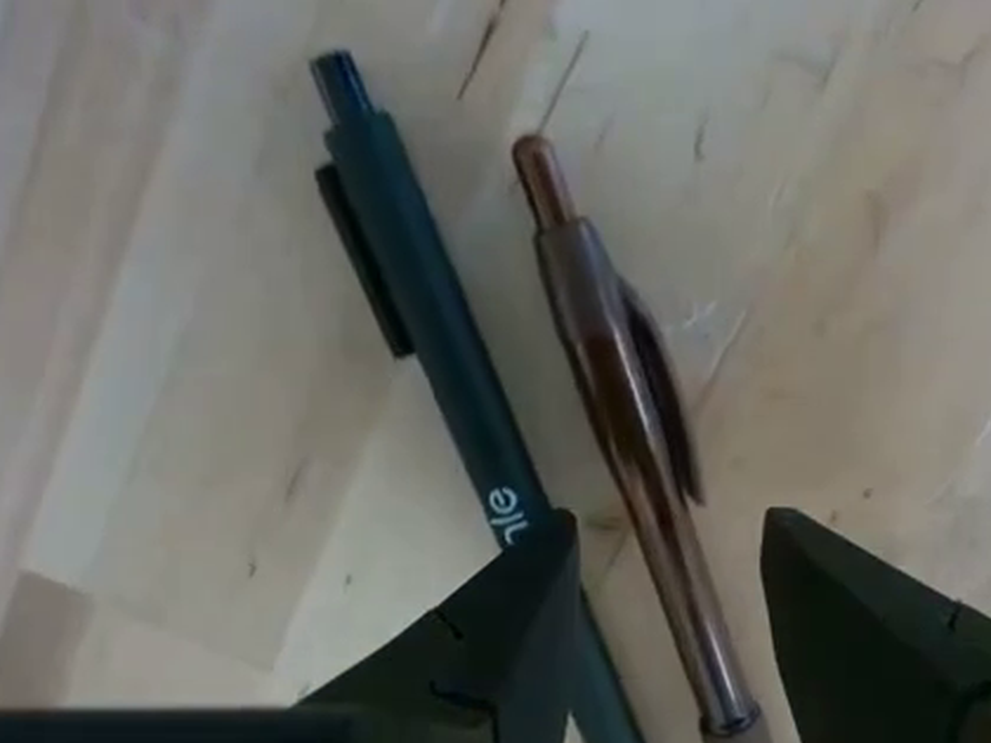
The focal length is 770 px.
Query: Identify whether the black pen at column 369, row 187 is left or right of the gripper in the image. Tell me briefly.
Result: Left!
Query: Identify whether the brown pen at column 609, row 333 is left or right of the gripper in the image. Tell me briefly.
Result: Left!
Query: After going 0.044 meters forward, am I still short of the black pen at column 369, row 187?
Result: no
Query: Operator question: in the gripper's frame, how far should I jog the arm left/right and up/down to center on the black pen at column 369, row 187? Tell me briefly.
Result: It's 0.045 meters to the left and 0.049 meters up.
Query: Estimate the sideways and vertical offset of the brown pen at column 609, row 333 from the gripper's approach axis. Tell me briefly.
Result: Go 0.011 meters to the left and 0.028 meters up.
